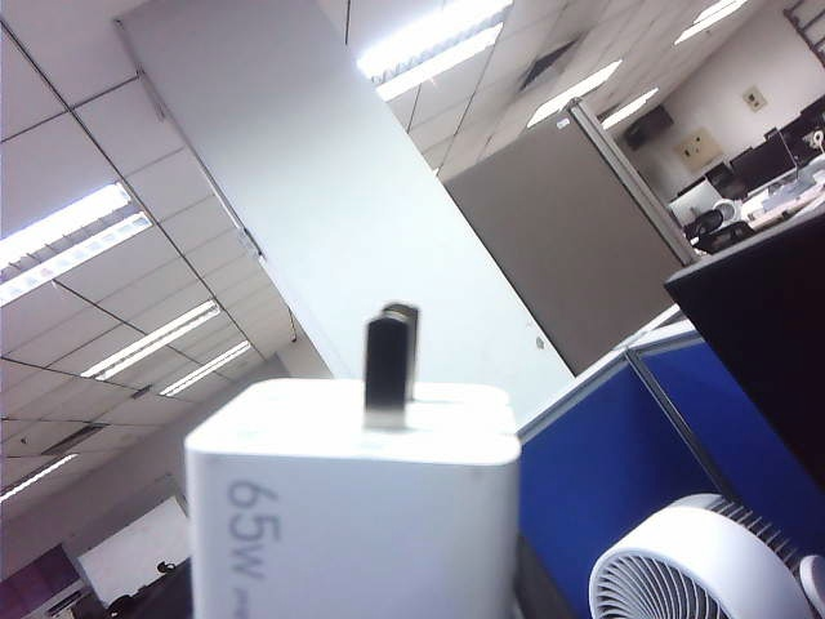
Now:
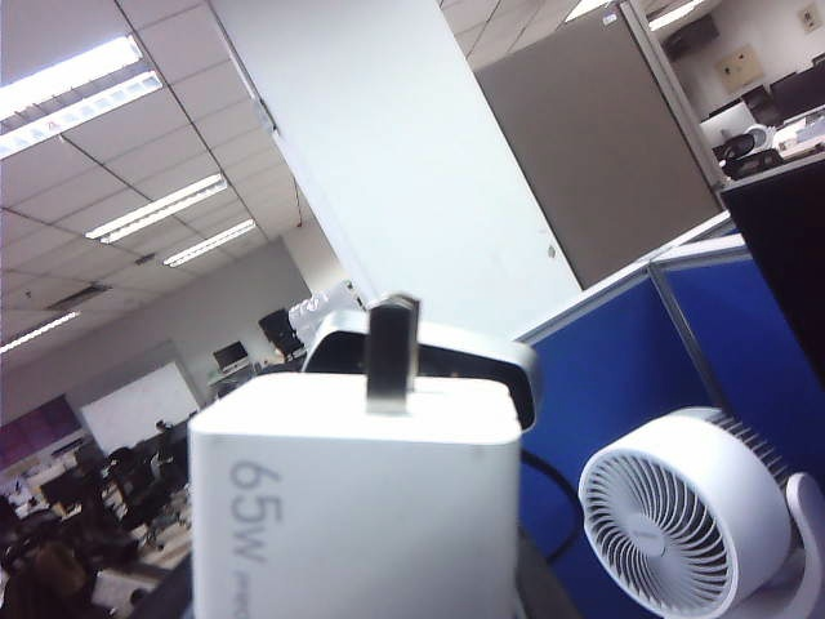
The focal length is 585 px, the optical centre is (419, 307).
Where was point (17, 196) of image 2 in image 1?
[12, 344]
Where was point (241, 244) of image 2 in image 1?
[237, 366]
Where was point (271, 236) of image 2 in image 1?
[267, 355]
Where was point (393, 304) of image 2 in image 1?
moved
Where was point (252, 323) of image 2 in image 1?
hidden
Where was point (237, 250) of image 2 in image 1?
[234, 373]
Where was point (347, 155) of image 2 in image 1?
[330, 273]
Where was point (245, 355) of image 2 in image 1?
hidden
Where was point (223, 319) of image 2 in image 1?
hidden
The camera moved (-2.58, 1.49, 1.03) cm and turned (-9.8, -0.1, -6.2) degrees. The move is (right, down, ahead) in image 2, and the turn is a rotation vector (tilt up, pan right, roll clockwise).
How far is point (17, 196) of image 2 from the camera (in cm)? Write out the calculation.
Same point in image 1: (12, 344)
Lens distortion: small
Without the rotation = (12, 344) rotated by (9.8, 0.1, 6.2) degrees = (13, 199)
Disparity in x = 13 - 17 = -4 px, too small to triangulate
Estimated depth ≈ 347.6 cm
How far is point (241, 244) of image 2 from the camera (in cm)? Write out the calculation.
Same point in image 1: (237, 366)
Lens distortion: small
Without the rotation = (237, 366) rotated by (9.8, 0.1, 6.2) degrees = (238, 246)
Disparity in x = 238 - 241 = -3 px, too small to triangulate
Estimated depth ≈ 528.2 cm
